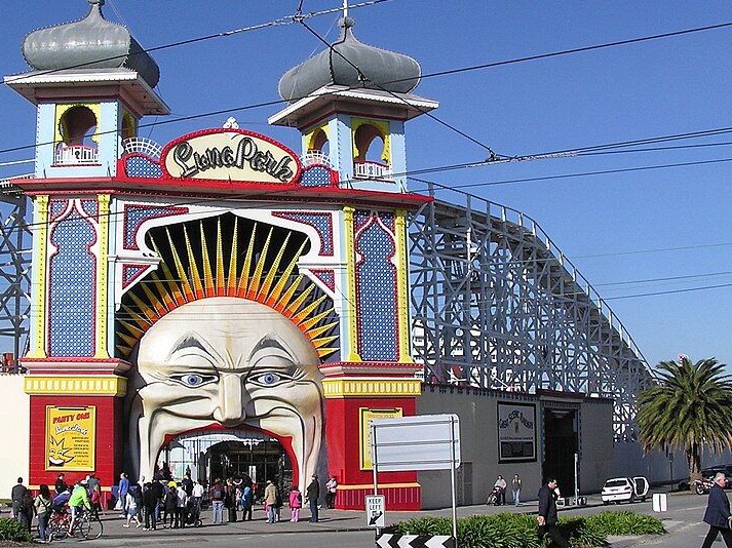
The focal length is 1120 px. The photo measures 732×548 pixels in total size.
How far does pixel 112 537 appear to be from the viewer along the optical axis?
32.5 m

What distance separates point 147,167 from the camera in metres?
42.6

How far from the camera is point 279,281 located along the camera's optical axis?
145 feet

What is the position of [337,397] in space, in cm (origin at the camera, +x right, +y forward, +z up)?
(-112, 4355, -479)

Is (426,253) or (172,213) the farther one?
(426,253)

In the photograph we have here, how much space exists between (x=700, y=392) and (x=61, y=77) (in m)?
39.7

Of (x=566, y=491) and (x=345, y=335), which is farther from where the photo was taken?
(x=566, y=491)

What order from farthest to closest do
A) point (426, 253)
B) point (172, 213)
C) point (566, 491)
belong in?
point (566, 491) → point (426, 253) → point (172, 213)

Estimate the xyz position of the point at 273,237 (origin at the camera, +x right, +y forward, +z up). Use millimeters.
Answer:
(-3785, 45903, 1494)

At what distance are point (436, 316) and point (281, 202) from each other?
37.6ft

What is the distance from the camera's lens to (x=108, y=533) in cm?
3408

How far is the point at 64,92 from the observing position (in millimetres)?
42918

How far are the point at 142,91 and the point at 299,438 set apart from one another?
49.0 feet

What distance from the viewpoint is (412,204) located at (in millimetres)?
45981

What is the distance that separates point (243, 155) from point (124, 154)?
15.2 ft

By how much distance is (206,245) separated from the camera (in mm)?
44207

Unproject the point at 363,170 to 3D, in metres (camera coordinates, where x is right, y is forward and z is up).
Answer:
(-0.09, 45.92, 4.21)

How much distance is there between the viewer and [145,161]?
1677 inches

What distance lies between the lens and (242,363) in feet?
137

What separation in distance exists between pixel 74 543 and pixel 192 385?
11.9m

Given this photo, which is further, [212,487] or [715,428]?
[715,428]

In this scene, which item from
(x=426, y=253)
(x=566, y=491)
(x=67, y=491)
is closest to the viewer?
(x=67, y=491)

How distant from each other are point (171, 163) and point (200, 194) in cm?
162
